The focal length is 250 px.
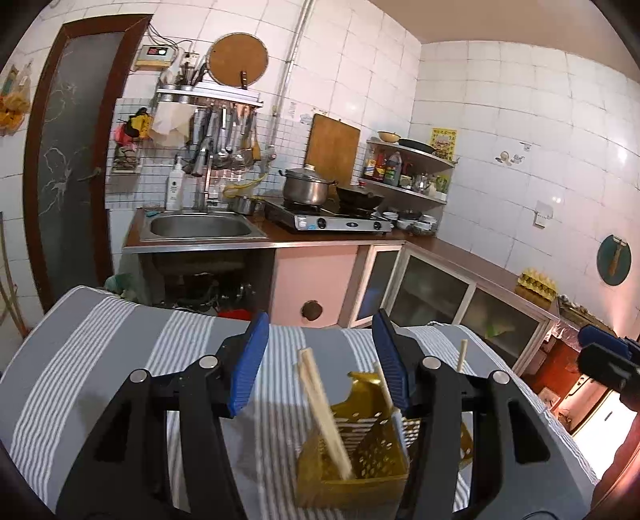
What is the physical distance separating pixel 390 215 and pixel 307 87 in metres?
1.211

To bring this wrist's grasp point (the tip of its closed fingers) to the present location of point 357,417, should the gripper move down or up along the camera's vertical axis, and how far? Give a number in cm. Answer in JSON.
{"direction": "down", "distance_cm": 12.0}

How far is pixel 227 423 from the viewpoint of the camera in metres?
0.251

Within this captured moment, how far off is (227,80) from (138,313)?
4.220ft

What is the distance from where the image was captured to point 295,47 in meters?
1.150

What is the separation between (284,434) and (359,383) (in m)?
0.167

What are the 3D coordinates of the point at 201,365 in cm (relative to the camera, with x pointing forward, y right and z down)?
(7.2, -4.1, 3.8)

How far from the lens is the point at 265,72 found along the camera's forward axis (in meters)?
1.157

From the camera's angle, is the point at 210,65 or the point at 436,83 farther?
the point at 436,83

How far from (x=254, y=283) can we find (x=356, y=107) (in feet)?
4.832

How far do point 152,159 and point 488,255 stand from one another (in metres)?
2.307

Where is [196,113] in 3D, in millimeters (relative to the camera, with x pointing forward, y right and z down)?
(1021, -646, -740)

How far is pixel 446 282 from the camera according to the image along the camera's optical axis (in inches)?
53.72

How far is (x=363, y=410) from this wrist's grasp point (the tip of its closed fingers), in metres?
0.128

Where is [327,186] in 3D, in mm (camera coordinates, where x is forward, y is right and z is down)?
(1267, 41, -360)

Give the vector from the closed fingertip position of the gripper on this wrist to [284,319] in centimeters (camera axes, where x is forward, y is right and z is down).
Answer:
(113.6, -18.7, 30.8)

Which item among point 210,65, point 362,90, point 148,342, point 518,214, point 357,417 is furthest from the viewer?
point 362,90

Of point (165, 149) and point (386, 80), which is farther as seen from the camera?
point (386, 80)

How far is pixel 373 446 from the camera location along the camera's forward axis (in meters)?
0.196

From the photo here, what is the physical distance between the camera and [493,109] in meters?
1.361

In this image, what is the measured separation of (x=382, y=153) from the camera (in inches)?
72.68

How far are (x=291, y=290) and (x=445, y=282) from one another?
0.920 meters

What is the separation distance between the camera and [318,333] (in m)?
0.482

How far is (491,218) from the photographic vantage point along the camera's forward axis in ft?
5.060

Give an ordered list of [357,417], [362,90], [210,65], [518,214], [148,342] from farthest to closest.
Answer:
[362,90], [518,214], [210,65], [148,342], [357,417]

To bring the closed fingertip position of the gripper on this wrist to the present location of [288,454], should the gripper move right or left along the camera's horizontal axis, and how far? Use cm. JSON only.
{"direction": "left", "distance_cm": 3.9}

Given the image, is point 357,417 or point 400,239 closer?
point 357,417
